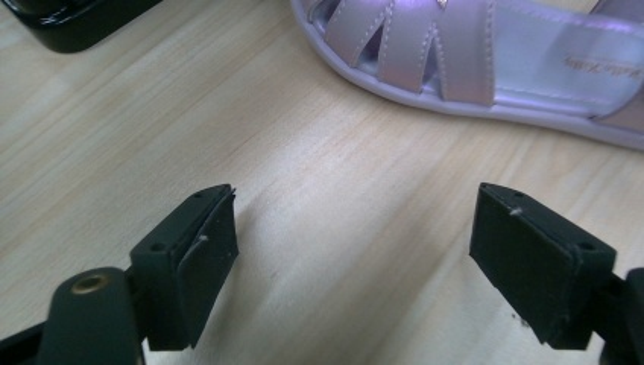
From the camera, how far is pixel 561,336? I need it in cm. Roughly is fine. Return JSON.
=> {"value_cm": 7}
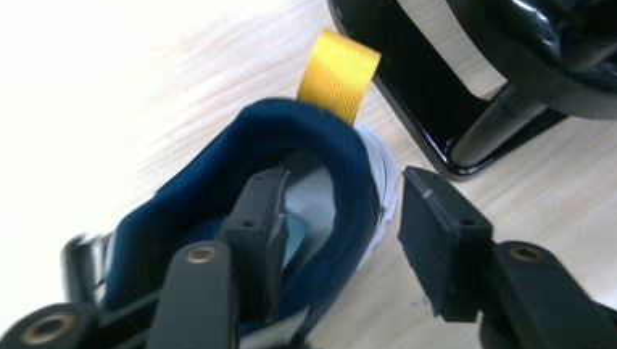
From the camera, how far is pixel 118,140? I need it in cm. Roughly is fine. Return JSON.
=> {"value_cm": 22}
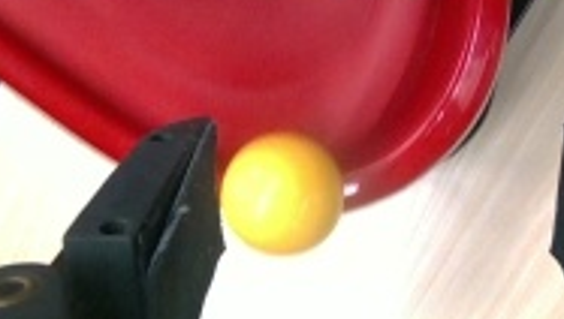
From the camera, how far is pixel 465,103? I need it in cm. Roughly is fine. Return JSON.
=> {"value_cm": 17}
